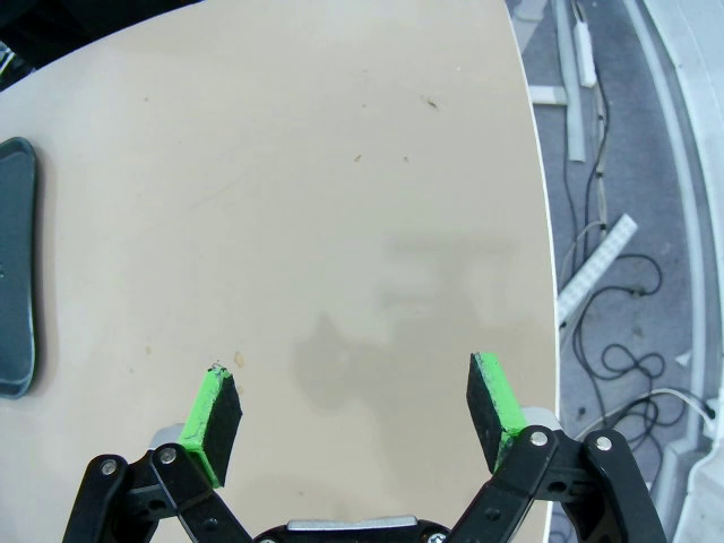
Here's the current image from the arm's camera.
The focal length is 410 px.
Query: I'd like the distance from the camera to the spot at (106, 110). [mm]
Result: ~299 mm
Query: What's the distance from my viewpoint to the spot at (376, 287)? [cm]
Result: ~27.7 cm
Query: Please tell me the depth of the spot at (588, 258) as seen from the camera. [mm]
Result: ~991 mm
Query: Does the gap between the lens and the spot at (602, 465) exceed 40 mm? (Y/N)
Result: Y
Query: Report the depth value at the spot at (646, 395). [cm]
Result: ~96.3 cm
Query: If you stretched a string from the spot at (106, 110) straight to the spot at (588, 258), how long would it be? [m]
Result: ~1.096 m
